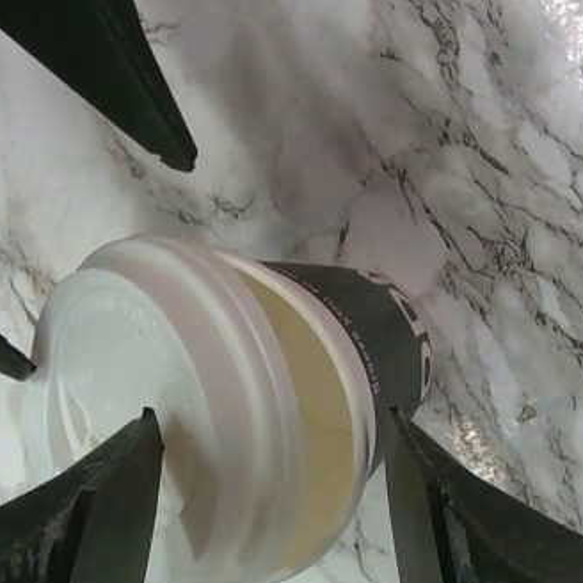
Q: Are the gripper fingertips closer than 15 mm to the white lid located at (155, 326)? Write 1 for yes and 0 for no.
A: 0
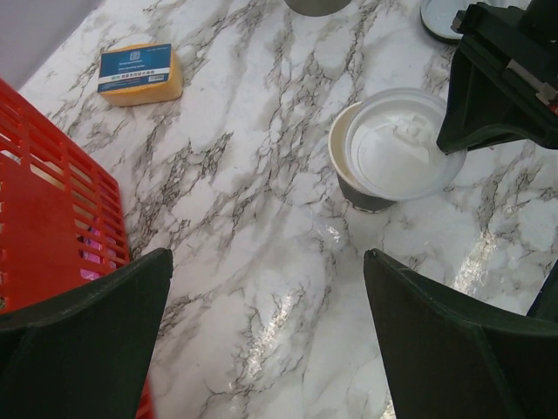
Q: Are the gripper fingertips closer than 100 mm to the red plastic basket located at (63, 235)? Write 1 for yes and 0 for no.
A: 0
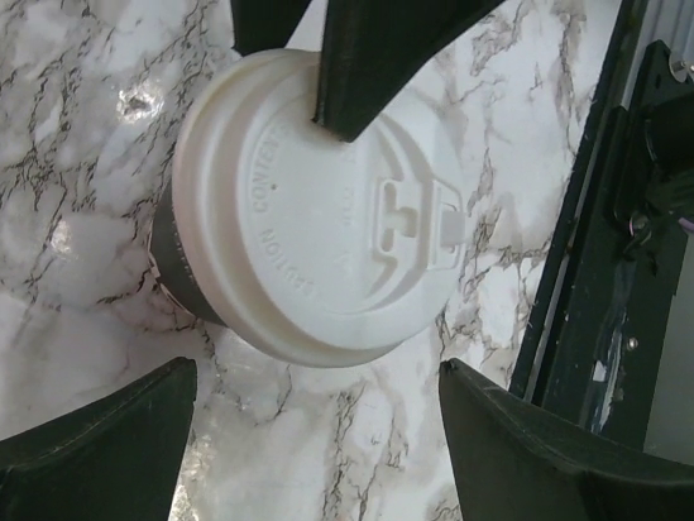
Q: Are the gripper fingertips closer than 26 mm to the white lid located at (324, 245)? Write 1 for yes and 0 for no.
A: 0
